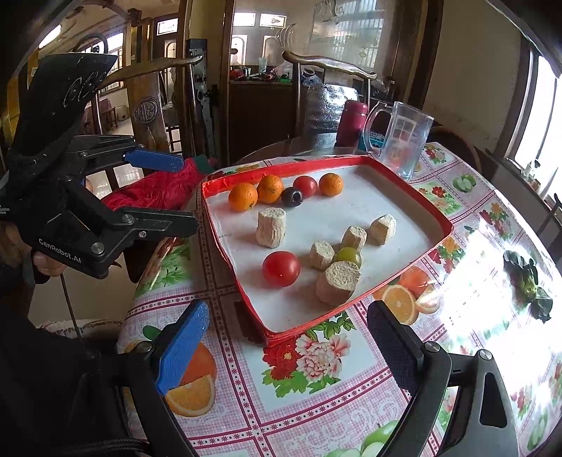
Relative to the camera, the worktop at column 316, row 404 sits at a depth of 118 millimeters.
Relative to the camera, point column 328, row 382 sits at a depth of 130 millimeters.
Relative to the camera, point column 465, row 208 sits at a depth of 312 millimeters.
Relative to the camera, point column 387, row 330 sits at a depth of 82 millimeters.
Relative to the camera, point column 208, row 268 sits at a depth of 190 millimeters.
Relative to the camera, point column 380, row 226 sits at a depth of 220 millimeters.
Measured from the camera, point column 403, row 400 is 117 millimeters away.
